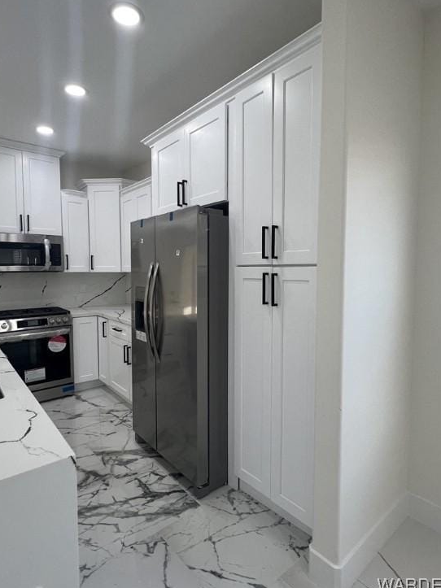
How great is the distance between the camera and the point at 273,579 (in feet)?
5.08

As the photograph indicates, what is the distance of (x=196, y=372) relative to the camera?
2004mm

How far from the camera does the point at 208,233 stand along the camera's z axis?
1.99m

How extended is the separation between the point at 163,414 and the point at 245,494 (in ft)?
2.26

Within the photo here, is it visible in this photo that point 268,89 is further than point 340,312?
Yes

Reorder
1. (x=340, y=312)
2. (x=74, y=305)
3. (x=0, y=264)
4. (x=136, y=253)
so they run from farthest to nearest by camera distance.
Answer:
(x=74, y=305) → (x=0, y=264) → (x=136, y=253) → (x=340, y=312)

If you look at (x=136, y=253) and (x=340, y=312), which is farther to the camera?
(x=136, y=253)

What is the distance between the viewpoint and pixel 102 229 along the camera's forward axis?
4.05 m

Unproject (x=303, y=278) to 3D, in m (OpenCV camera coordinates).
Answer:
(0.39, -0.07, 1.67)

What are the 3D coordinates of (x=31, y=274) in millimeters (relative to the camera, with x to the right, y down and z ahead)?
(-2107, -217, 3986)

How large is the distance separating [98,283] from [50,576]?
388 centimetres

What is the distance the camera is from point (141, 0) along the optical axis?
1713 millimetres

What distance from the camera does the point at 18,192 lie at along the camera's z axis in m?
3.59

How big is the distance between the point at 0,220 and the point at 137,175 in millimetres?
1655

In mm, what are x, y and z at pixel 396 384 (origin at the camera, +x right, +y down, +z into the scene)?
(880, 451, 1779)

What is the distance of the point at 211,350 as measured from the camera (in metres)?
2.05

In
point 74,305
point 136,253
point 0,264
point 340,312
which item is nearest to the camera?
point 340,312

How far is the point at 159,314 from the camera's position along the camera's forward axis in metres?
2.28

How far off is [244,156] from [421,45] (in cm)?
100

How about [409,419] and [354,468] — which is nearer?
[354,468]

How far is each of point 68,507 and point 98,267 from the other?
3453 mm

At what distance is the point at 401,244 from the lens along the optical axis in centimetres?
172

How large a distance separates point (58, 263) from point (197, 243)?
242 cm
